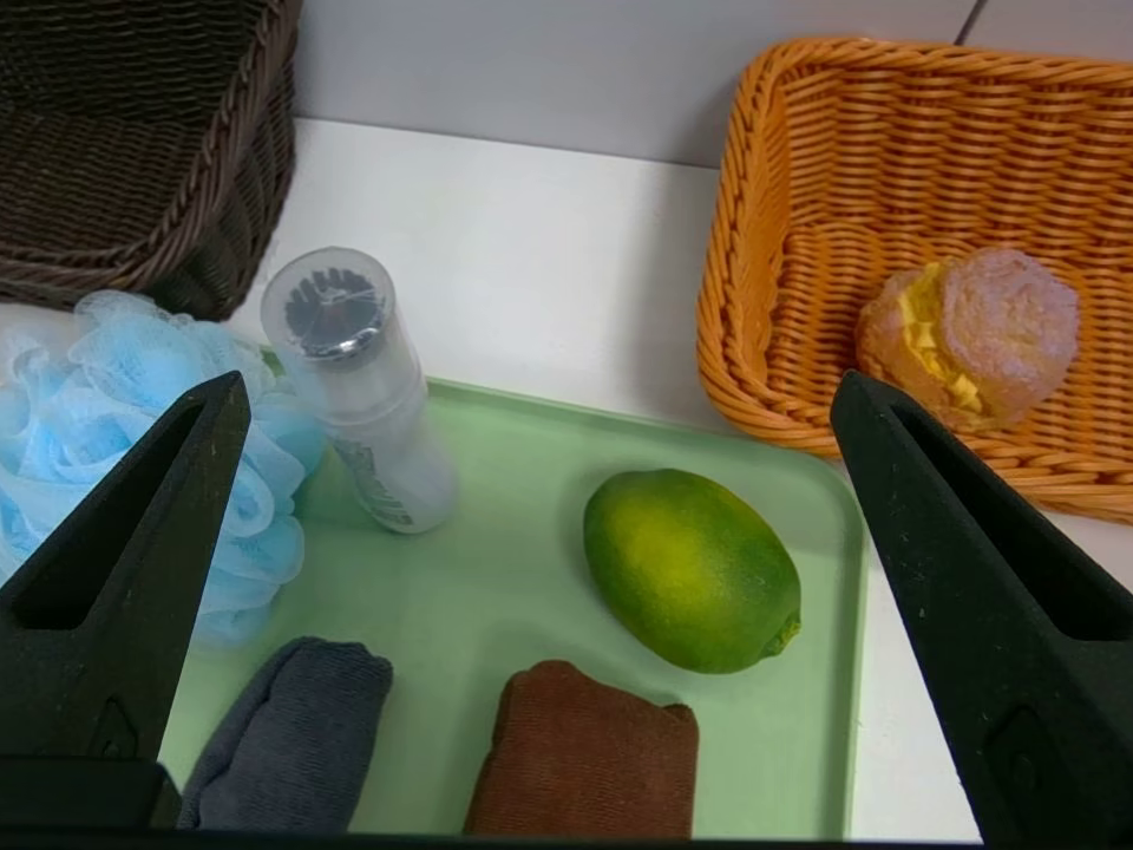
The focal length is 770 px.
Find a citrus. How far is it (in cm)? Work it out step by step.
Position in the image: (689, 569)
Edges: (603, 482), (776, 656)
Size in the image = √((776 − 603)² + (656 − 482)²) = 245 px
True size ≈ 8.7 cm
Distance = focal length × true size ÷ size in the image = 770 × 8.7 ÷ 245 = 27.3 cm
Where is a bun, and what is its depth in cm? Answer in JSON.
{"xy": [973, 335], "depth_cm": 28.3}
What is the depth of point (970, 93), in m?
0.322
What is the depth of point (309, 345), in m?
0.206
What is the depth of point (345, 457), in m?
0.266
